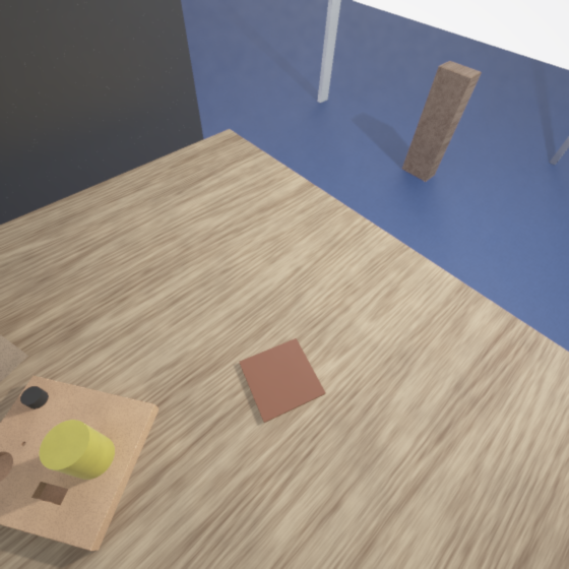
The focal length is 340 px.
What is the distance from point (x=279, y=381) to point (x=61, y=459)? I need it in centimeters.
21
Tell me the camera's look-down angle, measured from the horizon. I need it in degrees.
53
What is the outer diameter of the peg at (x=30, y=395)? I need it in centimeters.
2
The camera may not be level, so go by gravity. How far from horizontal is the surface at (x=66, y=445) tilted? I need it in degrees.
0
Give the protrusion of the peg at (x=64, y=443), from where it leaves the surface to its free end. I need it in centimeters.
6
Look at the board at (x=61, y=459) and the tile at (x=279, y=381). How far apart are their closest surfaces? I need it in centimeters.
10
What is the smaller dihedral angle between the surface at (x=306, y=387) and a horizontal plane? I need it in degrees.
0
